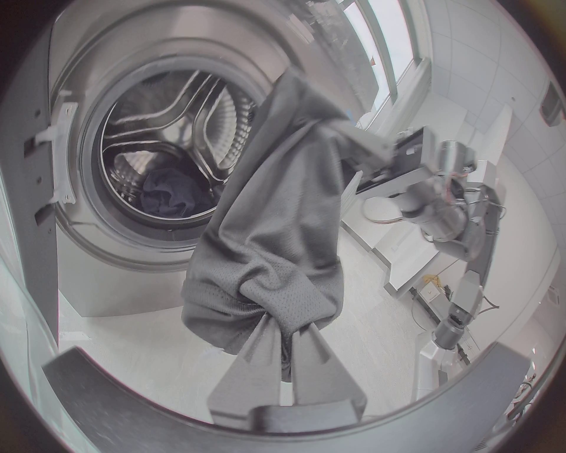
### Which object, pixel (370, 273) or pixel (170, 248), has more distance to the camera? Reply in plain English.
The farther one is pixel (370, 273).

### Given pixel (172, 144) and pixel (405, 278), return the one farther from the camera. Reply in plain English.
It's pixel (405, 278).

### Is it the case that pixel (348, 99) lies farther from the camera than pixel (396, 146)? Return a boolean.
true

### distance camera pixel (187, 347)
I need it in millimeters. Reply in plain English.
Its depth is about 339 millimeters.

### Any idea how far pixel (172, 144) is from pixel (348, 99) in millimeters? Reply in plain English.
~463 millimeters

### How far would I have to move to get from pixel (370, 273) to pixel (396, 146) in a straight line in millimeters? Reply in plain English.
Approximately 1801 millimeters.

